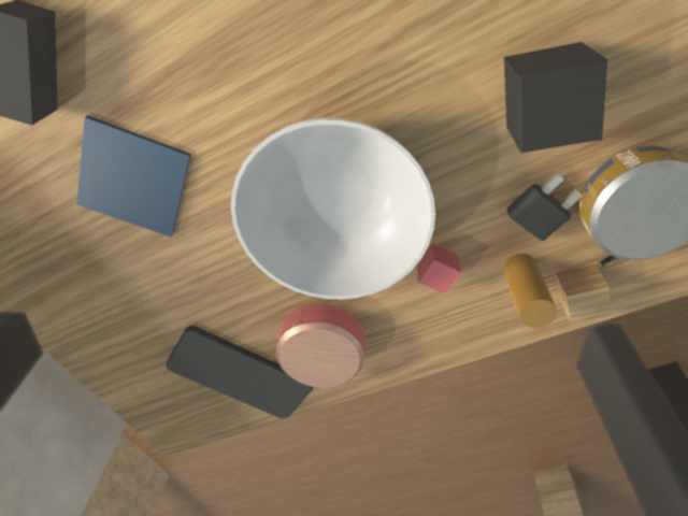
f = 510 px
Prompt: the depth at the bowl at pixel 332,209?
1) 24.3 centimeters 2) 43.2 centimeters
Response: 2

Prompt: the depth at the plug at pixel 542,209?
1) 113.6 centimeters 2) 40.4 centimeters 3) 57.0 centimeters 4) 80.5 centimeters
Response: 2

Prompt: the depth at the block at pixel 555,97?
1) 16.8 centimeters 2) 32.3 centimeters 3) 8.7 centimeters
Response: 2

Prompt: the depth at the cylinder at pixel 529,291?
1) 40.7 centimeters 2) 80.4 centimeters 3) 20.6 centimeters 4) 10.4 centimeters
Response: 1

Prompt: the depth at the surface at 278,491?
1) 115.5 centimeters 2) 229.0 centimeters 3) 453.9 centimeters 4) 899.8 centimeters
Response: 2

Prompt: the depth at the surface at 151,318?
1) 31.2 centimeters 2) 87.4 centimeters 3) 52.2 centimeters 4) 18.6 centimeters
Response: 3

